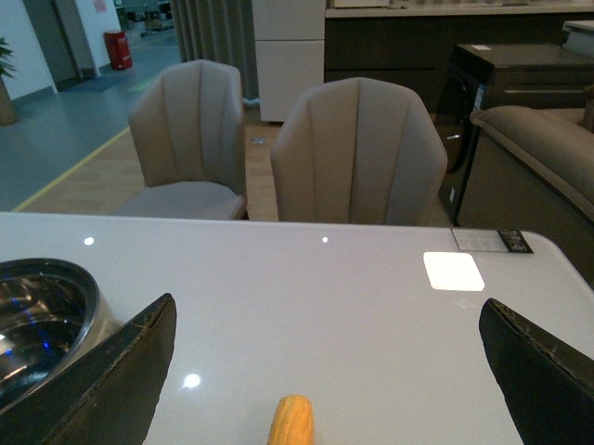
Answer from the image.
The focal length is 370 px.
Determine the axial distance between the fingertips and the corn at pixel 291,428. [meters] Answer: 0.13 m
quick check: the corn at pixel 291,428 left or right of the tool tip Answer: Left
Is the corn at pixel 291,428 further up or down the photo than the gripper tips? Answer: Down
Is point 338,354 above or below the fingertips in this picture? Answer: Below
